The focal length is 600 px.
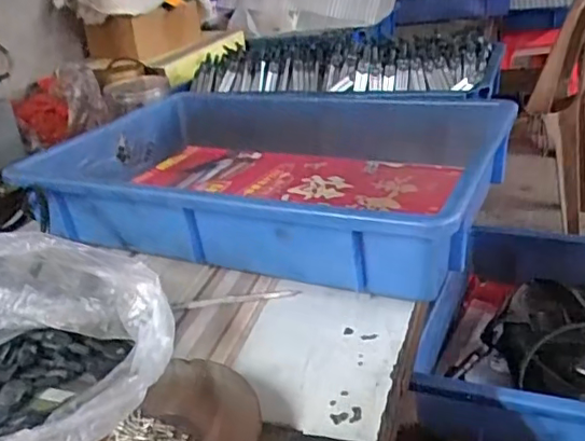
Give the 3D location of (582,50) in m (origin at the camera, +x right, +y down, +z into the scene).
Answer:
(0.806, -0.473, 1.675)

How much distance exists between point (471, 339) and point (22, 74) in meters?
0.727

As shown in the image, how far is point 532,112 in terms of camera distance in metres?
1.662

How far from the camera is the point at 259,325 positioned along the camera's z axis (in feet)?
1.458

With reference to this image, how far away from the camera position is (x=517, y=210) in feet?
6.673

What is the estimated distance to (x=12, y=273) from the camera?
0.393 meters

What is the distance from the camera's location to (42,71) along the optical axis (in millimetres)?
925

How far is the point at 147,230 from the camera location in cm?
53.6

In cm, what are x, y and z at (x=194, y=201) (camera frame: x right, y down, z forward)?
(-7.7, -1.5, 47.4)

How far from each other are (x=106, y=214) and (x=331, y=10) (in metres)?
1.164

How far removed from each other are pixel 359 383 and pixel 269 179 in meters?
0.352

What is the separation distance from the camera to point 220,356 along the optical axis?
423 mm

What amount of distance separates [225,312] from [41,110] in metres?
0.545

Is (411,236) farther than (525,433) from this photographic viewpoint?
No

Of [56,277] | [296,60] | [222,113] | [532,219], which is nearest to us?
[56,277]

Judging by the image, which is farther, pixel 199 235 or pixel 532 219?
pixel 532 219

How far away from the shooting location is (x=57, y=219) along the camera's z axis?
57.1 centimetres

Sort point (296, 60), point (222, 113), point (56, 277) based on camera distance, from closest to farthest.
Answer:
point (56, 277) < point (222, 113) < point (296, 60)

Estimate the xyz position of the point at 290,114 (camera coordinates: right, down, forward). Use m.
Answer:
(-0.003, -0.126, 0.718)

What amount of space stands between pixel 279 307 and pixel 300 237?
5.6 centimetres

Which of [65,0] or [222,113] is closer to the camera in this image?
[222,113]

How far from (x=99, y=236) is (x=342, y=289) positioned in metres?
0.243

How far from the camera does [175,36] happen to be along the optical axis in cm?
101.6
